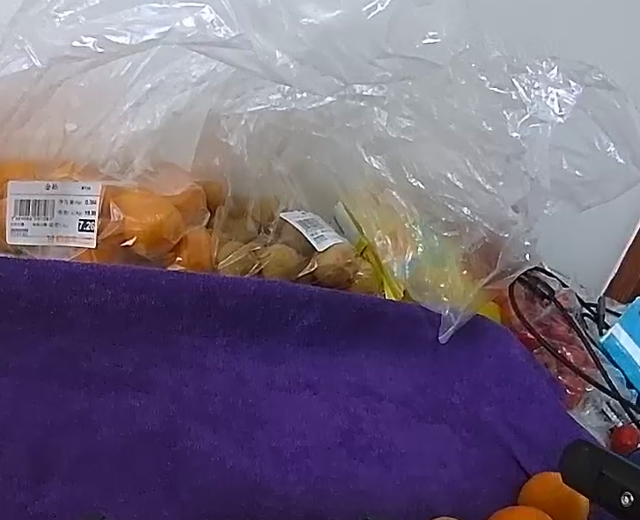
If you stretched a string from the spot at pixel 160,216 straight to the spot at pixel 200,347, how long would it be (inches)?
I'd say 3.3 inches.
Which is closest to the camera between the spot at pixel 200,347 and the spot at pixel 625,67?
It looks like the spot at pixel 200,347 is nearer.
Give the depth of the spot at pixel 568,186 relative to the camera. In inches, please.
About 10.7 inches.
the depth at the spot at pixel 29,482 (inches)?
Roughly 6.0 inches.
